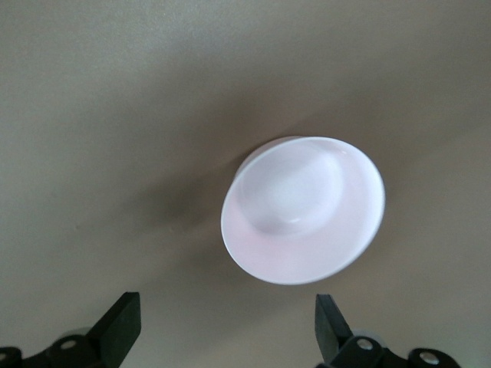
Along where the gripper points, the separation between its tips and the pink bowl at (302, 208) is 4.1in.
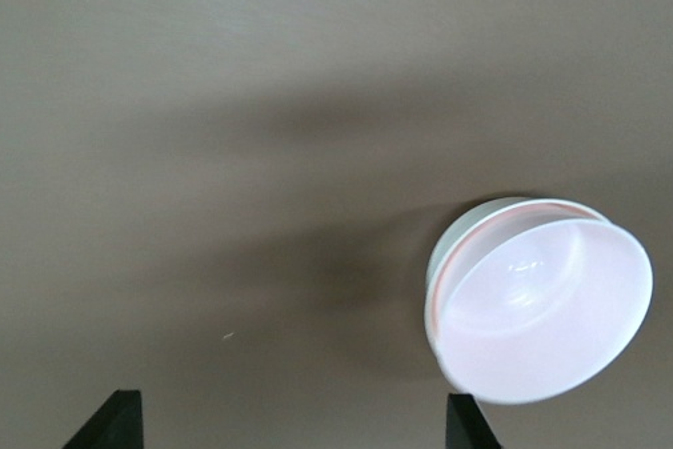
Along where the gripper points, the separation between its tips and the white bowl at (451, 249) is 5.1in.
